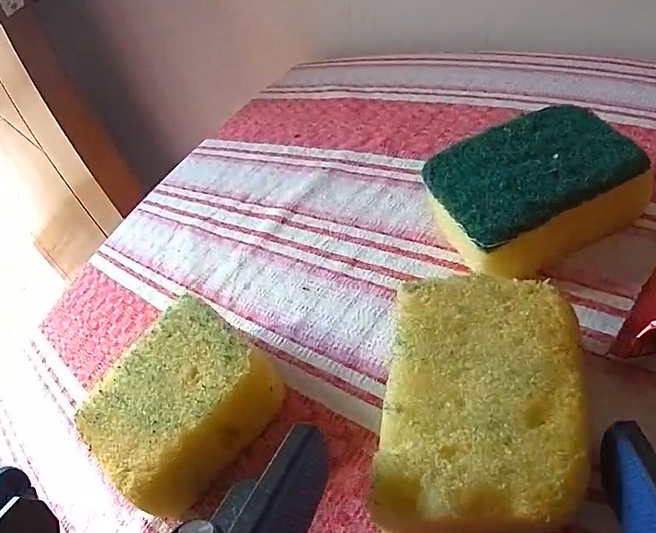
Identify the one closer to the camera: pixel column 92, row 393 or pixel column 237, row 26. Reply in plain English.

Pixel column 92, row 393 is nearer the lens.

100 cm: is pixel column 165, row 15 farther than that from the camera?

Nope

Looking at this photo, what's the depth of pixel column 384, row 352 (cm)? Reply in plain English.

Pixel column 384, row 352 sits about 15.3 cm away.

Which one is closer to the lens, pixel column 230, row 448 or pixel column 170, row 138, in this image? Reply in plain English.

Pretty sure it's pixel column 230, row 448.

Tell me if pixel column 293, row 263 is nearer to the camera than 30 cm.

Yep

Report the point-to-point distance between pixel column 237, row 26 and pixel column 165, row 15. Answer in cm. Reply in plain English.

It comes to 11.7 cm.

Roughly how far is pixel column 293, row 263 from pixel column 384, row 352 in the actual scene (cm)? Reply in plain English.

The distance is about 6.5 cm.

